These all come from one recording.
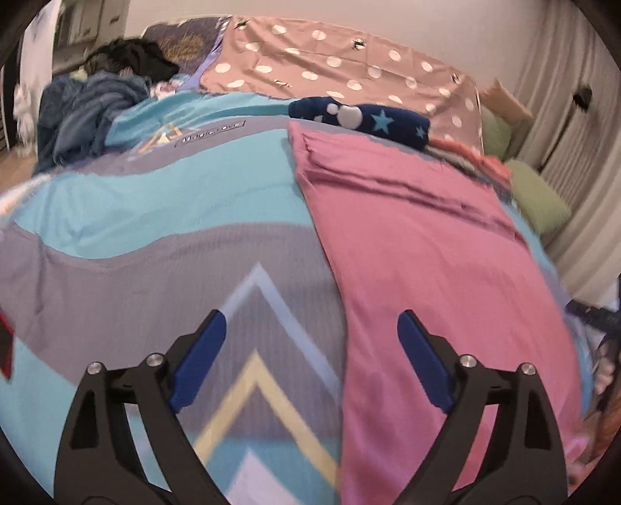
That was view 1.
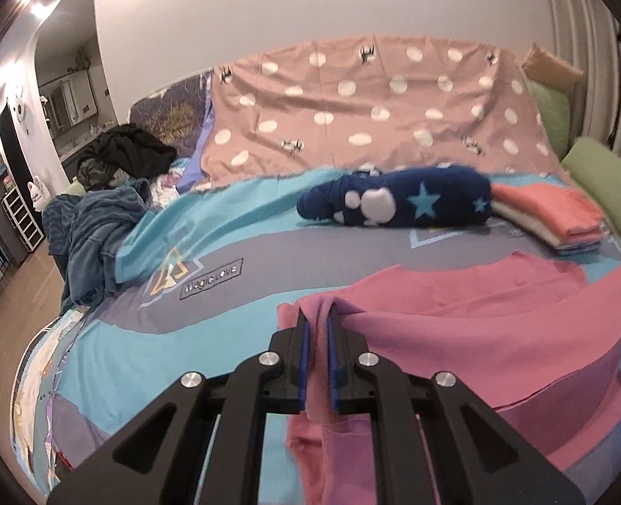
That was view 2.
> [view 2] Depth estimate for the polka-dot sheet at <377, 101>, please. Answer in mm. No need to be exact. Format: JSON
{"result_mm": 777}
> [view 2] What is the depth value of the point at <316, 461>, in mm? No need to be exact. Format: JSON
{"result_mm": 160}
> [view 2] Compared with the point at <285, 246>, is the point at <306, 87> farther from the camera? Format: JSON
{"result": true}
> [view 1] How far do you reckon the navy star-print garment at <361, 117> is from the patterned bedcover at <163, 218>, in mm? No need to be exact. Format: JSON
{"result_mm": 475}
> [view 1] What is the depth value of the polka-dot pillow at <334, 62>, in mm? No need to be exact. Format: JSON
{"result_mm": 869}
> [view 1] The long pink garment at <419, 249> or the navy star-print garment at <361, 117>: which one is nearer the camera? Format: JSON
{"result": "long pink garment"}
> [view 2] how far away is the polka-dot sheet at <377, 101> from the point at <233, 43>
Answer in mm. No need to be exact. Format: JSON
{"result_mm": 723}
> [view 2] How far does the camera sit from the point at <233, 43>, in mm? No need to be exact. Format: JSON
{"result_mm": 813}
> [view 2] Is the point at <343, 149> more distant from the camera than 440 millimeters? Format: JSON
{"result": true}
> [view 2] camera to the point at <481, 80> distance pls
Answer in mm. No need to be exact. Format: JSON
{"result_mm": 673}
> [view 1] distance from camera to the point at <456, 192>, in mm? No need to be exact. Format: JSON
{"result_mm": 340}
